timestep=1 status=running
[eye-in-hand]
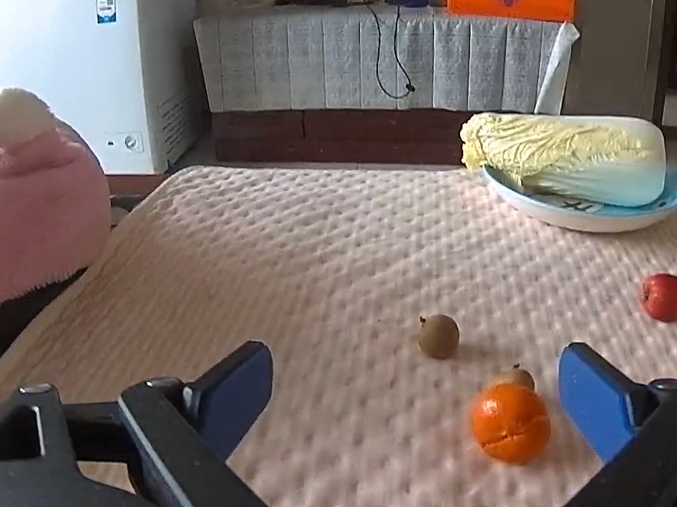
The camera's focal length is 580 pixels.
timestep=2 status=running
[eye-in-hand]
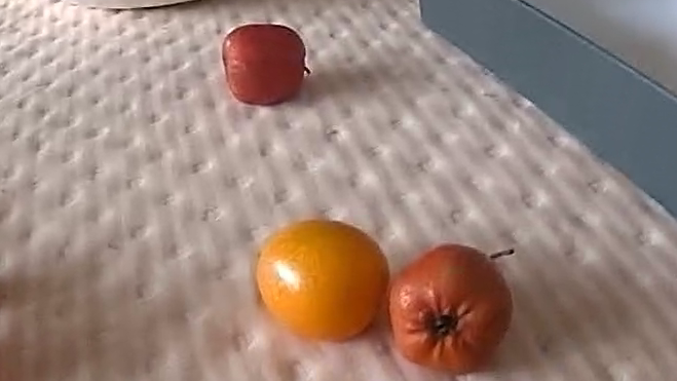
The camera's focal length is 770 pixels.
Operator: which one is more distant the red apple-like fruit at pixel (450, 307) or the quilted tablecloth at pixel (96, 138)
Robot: the quilted tablecloth
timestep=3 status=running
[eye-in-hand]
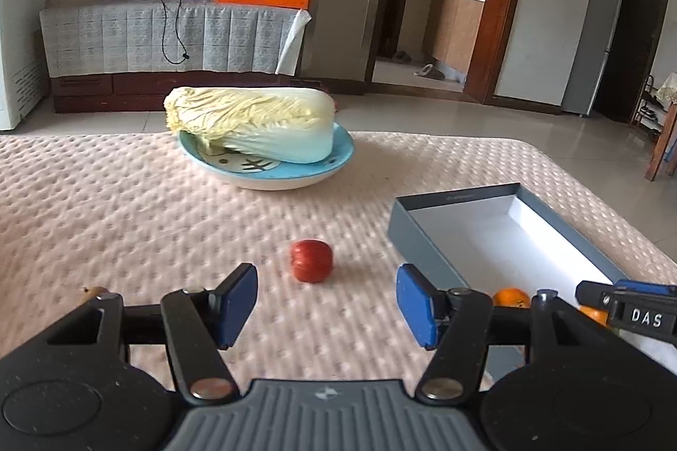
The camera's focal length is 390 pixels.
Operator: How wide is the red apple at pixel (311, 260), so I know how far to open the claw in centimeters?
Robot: 3.4cm
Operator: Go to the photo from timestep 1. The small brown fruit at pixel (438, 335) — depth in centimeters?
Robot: 33.9cm
